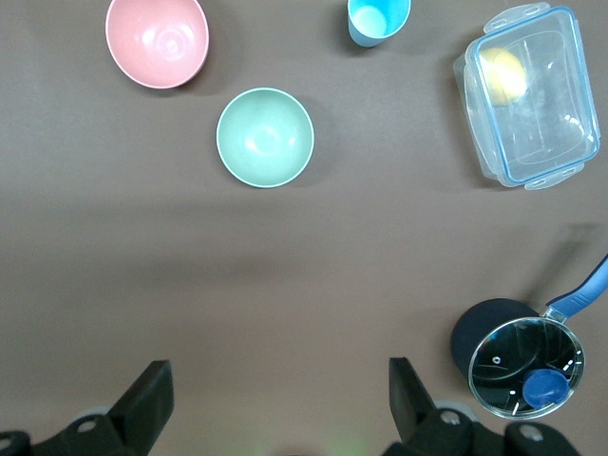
**Question:** Do you think the round matte blue bowl near column 264, row 127 is narrow enough for the gripper fingers if they open to 0.057m?
**Answer:** No

**Question:** To reach the round matte blue bowl near column 264, row 127, which way would the cup near column 374, row 19 need to slide across the image, right or left?
**Answer:** Left

**Question:** In the image, going from the round matte blue bowl near column 264, row 127 to the cup near column 374, row 19, is the direction up or down?
**Answer:** Up

